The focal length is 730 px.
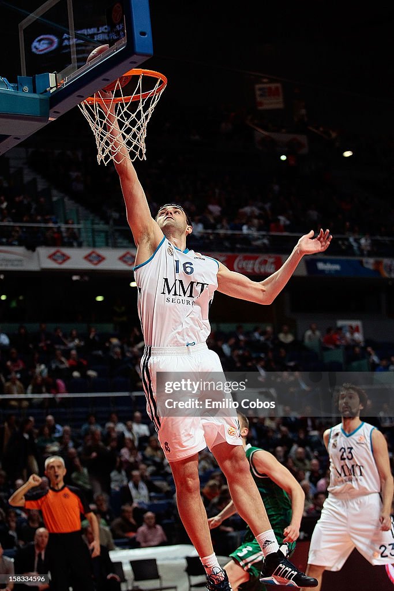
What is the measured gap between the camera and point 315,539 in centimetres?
695

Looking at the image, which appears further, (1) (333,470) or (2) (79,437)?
(2) (79,437)

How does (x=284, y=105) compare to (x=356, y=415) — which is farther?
(x=284, y=105)

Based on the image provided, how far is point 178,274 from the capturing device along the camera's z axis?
502cm

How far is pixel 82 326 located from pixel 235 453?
47.5 ft

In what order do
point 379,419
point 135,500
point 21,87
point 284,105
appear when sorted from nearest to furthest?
point 21,87 → point 135,500 → point 379,419 → point 284,105

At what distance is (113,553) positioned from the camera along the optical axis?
10.0 metres

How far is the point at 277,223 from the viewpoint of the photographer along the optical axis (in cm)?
2109

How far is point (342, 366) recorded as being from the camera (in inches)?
712

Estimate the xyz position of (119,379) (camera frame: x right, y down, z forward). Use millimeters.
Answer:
(-1630, 1770, 15445)

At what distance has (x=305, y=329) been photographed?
2338 cm

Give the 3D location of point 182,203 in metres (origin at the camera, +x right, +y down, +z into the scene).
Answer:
(-0.42, -2.59, 20.58)

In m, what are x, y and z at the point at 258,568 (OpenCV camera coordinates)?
(0.52, 2.29, 6.14)

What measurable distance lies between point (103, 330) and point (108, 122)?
1471 cm

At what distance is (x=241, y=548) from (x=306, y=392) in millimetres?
9877

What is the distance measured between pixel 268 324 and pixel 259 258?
337 centimetres

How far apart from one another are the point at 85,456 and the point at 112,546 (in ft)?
6.95

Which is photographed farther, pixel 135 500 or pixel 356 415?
pixel 135 500

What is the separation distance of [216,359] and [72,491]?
409cm

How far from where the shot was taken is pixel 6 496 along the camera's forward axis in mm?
10961

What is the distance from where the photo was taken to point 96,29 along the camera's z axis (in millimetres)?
4688

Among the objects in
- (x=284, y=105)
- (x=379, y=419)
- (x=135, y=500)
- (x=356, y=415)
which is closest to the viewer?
(x=356, y=415)

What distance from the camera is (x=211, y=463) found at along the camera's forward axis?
13.1 m
